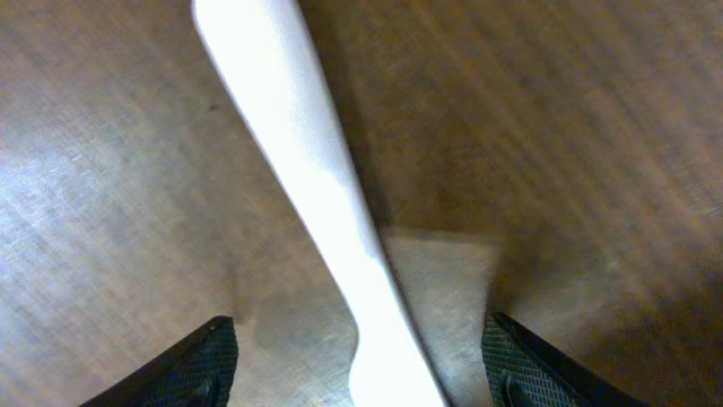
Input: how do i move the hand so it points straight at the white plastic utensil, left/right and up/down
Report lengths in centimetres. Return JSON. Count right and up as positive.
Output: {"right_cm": -2.3, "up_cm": 6.8}
